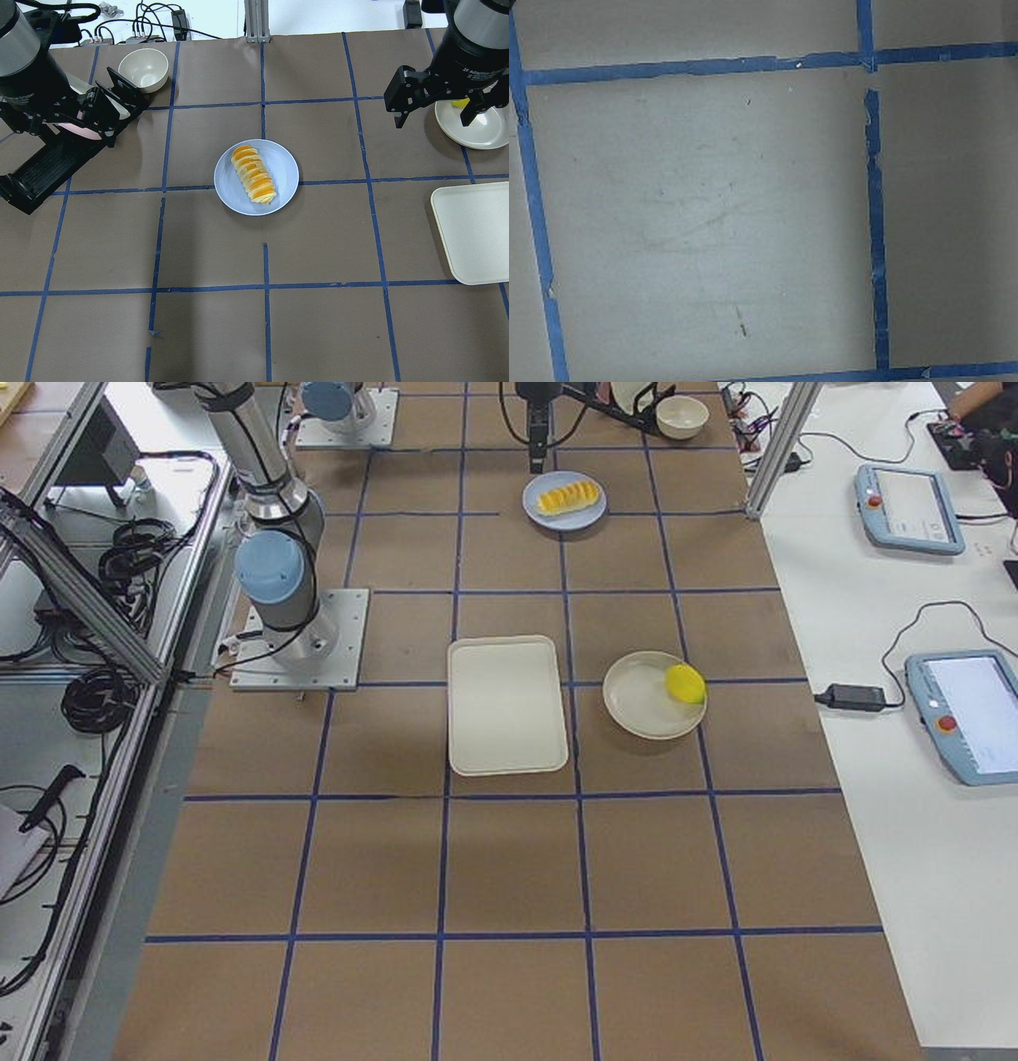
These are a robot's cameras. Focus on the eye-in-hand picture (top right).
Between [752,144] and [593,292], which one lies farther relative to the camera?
[593,292]

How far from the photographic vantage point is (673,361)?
503 millimetres

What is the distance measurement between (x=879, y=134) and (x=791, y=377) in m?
0.197

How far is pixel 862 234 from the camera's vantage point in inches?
18.52

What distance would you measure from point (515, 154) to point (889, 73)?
0.876 ft

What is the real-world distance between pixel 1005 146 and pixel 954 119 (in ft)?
0.140

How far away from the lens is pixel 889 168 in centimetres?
45.8

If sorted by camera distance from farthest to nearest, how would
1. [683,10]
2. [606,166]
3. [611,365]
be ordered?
[611,365] > [606,166] > [683,10]

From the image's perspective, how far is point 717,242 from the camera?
480mm

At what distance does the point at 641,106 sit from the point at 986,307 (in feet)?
0.955

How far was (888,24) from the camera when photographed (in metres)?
0.435

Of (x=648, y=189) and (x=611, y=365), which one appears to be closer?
(x=648, y=189)

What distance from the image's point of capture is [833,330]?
48.9 centimetres

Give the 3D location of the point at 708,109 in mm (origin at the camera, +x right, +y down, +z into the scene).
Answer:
(-38, -57, 458)

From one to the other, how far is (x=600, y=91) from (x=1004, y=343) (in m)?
0.348

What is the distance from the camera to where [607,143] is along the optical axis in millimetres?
468

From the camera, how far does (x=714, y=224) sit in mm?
477

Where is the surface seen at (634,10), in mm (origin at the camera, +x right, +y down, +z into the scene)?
(-86, -122, 446)

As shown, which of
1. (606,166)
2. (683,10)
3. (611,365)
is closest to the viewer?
(683,10)

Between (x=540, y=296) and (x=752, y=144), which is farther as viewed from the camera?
(x=540, y=296)

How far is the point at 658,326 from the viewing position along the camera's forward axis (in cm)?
49.8

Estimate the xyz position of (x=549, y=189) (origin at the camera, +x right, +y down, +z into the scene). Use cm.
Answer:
(-15.1, -0.1, 47.9)

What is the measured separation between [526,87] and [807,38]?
194 mm
